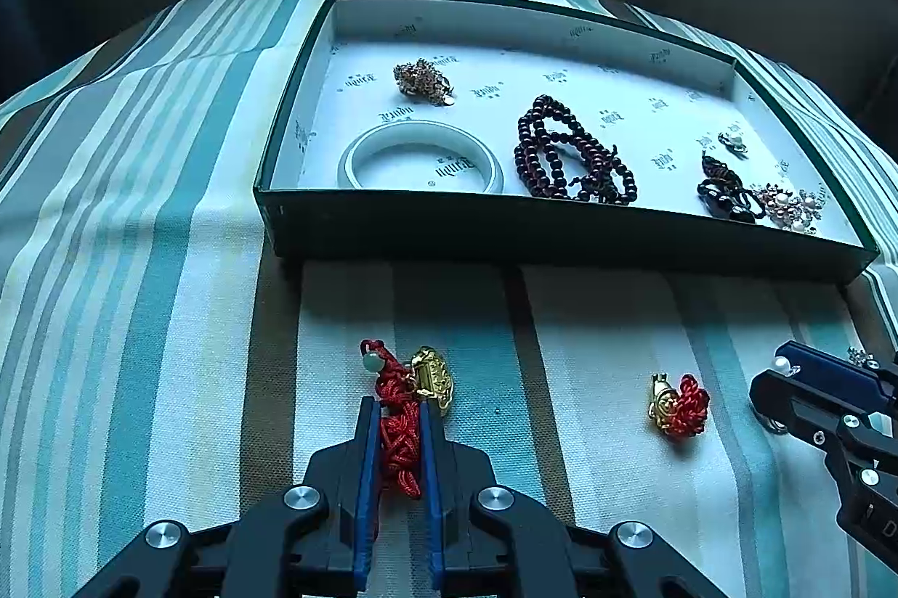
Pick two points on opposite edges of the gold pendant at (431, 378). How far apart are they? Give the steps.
True size ≈ 2.2 cm
Endpoints: (421, 347), (444, 415)
Size in the image = √((444 - 421)² + (415 - 347)²) = 72 px
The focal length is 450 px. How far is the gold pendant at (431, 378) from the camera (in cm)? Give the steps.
Depth = focal length × true size / size in the image = 450 × 2.2 / 72 = 13.8 cm
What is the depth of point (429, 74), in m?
0.215
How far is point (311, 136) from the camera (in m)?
0.203
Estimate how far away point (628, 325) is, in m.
0.154
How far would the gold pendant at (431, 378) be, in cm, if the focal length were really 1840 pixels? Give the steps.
Depth = focal length × true size / size in the image = 1840 × 2.2 / 72 = 56.2 cm
